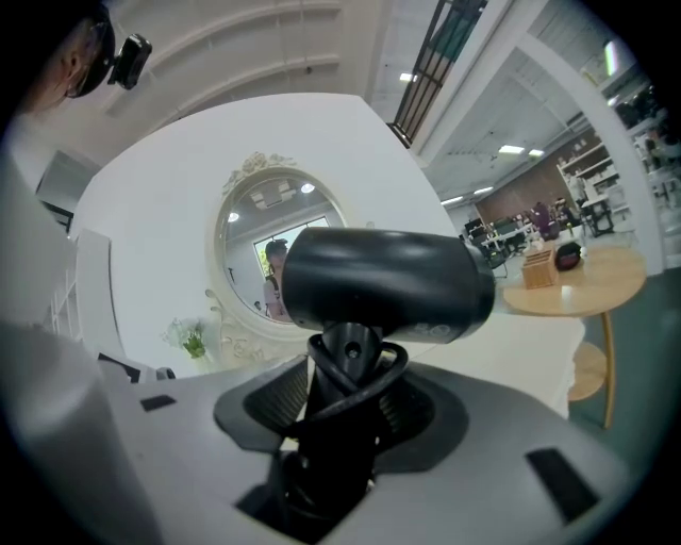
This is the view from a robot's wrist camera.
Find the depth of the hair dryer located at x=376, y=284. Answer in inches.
It's roughly 3.3 in from the lens.
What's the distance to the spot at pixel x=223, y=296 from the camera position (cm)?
The spot at pixel x=223, y=296 sits about 44.4 cm away.
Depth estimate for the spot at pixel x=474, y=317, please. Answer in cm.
Its depth is about 7.6 cm.
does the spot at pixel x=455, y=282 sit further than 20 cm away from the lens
No.
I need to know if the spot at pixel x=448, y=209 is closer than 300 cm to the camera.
No.
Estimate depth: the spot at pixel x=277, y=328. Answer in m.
Somewhere near 0.451 m.
